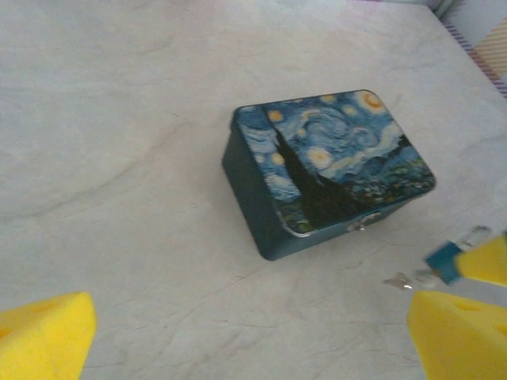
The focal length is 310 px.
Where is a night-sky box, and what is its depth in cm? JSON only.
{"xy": [325, 170], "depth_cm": 26.7}
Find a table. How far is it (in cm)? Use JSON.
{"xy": [119, 158], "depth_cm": 30.7}
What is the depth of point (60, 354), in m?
0.08
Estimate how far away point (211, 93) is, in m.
0.38
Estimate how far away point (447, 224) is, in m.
0.37
